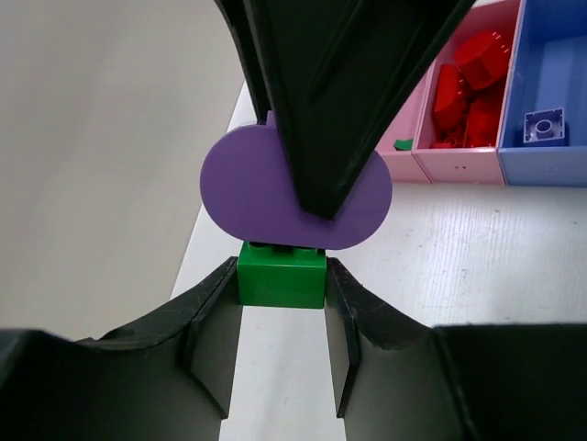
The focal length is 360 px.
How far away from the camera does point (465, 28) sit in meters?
0.387

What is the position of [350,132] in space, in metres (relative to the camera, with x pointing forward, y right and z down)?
(0.102, 0.016, -0.026)

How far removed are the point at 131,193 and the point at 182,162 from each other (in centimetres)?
10.1

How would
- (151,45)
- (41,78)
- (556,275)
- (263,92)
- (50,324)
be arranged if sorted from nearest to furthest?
(263,92) < (556,275) < (41,78) < (50,324) < (151,45)

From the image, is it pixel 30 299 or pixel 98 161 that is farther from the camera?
pixel 98 161

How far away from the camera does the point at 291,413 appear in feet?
1.359

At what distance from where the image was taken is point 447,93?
367 millimetres

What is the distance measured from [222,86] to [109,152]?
239 mm

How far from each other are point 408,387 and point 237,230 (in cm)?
8.7

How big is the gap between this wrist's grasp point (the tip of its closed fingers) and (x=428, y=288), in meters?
0.271

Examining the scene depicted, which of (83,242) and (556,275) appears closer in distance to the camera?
(556,275)

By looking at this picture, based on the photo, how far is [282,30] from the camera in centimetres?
9.2

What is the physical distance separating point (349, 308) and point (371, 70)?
0.202ft

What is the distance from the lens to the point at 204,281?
0.373ft

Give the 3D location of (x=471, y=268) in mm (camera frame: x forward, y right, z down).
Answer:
(356, 175, 43)

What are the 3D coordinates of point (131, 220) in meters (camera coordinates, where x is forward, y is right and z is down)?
(0.527, -0.243, -0.007)

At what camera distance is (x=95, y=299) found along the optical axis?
1.632 ft

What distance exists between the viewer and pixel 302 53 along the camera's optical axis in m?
0.094

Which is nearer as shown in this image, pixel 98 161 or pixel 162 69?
pixel 98 161

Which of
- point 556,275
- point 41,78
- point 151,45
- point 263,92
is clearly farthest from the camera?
point 151,45

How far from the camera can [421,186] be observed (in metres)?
0.414

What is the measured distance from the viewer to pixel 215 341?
0.098 m

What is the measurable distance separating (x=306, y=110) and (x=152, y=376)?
0.076 meters

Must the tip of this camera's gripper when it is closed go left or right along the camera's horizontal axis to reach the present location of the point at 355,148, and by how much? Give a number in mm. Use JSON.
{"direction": "right", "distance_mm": 23}

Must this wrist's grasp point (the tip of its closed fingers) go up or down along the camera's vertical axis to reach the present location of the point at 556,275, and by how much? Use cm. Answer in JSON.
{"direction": "down", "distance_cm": 2.8}

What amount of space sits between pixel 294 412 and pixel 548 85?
0.447 metres

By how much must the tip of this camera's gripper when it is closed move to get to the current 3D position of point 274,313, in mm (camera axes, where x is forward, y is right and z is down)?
(322, -22, 99)
